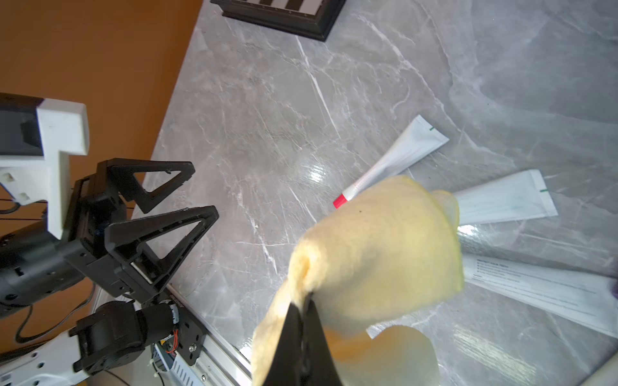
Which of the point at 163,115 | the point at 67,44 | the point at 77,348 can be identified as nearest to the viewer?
the point at 77,348

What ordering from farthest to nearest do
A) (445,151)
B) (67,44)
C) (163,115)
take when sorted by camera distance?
(163,115), (67,44), (445,151)

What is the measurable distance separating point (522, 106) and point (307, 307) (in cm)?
33.2

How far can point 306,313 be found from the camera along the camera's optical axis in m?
0.083

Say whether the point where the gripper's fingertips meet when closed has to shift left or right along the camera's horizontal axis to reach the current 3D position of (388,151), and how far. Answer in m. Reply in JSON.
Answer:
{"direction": "right", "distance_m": 0.112}

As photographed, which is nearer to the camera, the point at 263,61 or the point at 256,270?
the point at 256,270

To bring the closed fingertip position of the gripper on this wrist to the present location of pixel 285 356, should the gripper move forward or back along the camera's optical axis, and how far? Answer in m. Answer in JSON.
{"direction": "back", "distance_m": 0.030}

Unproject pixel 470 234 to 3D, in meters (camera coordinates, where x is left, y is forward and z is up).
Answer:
(-0.199, 0.256, -0.049)

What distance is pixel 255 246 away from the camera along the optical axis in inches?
15.37

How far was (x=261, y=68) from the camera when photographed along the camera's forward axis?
0.448 metres

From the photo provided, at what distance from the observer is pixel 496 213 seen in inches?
9.65

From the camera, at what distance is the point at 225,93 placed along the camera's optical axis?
19.19 inches

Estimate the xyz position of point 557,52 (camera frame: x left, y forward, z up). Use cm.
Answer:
(-29.0, 24.5, 14.4)

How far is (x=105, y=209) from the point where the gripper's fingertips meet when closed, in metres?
0.215

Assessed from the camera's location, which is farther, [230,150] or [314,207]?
[230,150]

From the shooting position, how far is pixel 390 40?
0.334 metres

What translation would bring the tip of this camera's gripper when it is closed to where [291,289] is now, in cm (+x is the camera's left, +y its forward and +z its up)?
(0.5, -0.7, 1.3)

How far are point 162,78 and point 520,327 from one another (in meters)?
0.808

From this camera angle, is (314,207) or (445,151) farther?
(314,207)

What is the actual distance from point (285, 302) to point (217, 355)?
41.4cm

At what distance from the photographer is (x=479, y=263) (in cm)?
24.2

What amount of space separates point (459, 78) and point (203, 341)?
0.582 metres

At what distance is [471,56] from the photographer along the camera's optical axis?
28.3cm

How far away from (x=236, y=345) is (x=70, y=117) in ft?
1.247

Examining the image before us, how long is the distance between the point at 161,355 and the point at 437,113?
2.115 feet

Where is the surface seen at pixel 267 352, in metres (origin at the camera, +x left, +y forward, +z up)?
(0.014, 0.085, -0.060)

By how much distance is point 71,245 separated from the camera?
15.8 cm
